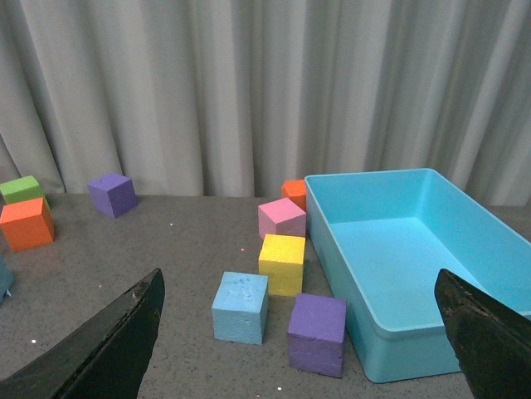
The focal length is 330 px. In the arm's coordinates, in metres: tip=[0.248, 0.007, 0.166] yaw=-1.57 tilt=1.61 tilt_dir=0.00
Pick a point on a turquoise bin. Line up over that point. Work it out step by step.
Turquoise bin: at (365, 332)
Where the gripper would land: below the image
Error right in the image ≈ 0.089 m
Error up in the image ≈ 0.162 m
Image right, in the arm's axes = (cos(yaw), sin(yaw)) = (cos(-1.57), sin(-1.57)) = (0.001, -1.000)
Image up, in the arm's axes = (-sin(yaw), cos(yaw)) = (1.000, 0.001)
Move = error right × image right + error up × image up = 0.089 × (0.001, -1.000) + 0.162 × (1.000, 0.001) = (0.162, -0.089) m
Target = tip + move = (0.248, 0.007) + (0.162, -0.089) = (0.410, -0.082) m
Distance to move = √(0.162² + (-0.089)²) = 0.185 m
Already lined up (within 0.02 m)? 0.185 ≥ 0.02, so no
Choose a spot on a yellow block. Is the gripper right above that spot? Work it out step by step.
Yellow block: at (282, 263)
Where the gripper would land: below the image
Error right in the image ≈ 0.007 m
Error up in the image ≈ 0.268 m
Image right, in the arm's axes = (cos(yaw), sin(yaw)) = (cos(-1.57), sin(-1.57)) = (0.001, -1.000)
Image up, in the arm's axes = (-sin(yaw), cos(yaw)) = (1.000, 0.001)
Move = error right × image right + error up × image up = 0.007 × (0.001, -1.000) + 0.268 × (1.000, 0.001) = (0.268, -0.007) m
Target = tip + move = (0.248, 0.007) + (0.268, -0.007) = (0.516, 0.000) m
Distance to move = √(0.268² + (-0.007)²) = 0.268 m
Lined up (within 0.02 m)? 0.268 ≥ 0.02, so no
